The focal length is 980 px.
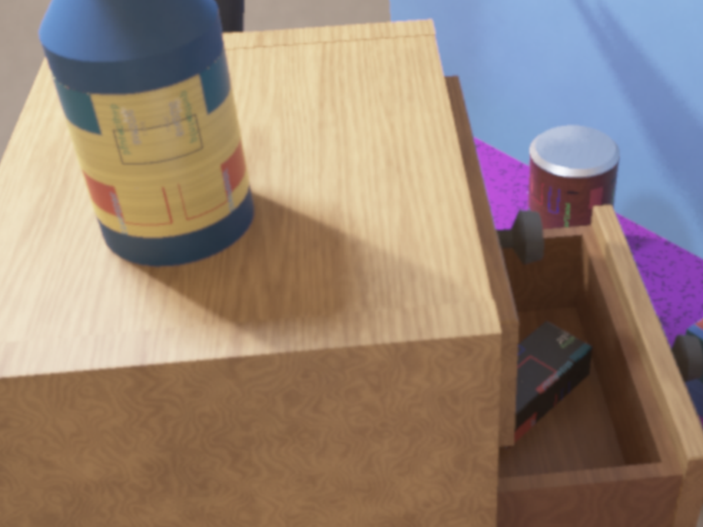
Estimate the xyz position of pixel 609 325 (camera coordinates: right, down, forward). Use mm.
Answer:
(146, 35, 543)

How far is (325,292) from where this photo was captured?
37.2cm

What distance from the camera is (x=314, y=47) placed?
1.727ft

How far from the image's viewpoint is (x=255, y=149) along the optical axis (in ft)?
1.49

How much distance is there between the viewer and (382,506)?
1.339 feet

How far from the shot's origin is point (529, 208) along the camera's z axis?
0.83 meters

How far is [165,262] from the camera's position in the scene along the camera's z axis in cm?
39.1

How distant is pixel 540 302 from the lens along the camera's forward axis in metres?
0.63

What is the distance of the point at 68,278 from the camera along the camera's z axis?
39.1cm

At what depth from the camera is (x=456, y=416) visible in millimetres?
374
